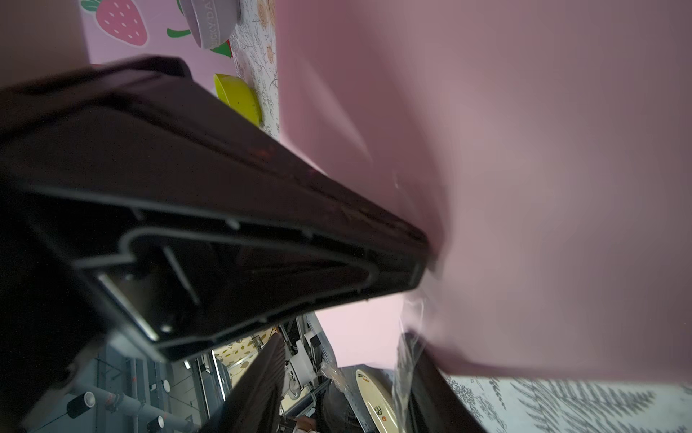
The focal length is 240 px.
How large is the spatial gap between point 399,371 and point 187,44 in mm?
617

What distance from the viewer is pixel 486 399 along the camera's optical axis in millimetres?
186

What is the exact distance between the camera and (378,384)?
0.351m

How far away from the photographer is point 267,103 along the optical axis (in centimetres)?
38.7

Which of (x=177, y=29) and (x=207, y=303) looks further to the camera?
(x=177, y=29)

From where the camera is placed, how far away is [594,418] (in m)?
0.121

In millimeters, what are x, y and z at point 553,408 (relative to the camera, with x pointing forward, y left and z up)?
(138, -121, -106)

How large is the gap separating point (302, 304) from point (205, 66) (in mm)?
601

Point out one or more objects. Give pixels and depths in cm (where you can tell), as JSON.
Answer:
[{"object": "grey bowl", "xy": [213, 22], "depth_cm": 31.6}, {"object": "paper", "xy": [542, 188]}, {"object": "yellow-green bowl", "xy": [240, 97], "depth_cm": 40.0}]

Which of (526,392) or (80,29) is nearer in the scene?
(80,29)

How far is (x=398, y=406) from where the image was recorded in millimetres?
94

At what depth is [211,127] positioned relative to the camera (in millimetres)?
55

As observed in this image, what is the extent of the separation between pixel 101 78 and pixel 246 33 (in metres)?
0.366

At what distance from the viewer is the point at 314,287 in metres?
0.069

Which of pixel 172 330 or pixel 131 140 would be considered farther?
pixel 172 330

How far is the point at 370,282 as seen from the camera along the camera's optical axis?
0.064 meters

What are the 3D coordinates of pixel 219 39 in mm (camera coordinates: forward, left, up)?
(342, 173, 225)

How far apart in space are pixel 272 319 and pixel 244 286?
0.014 meters
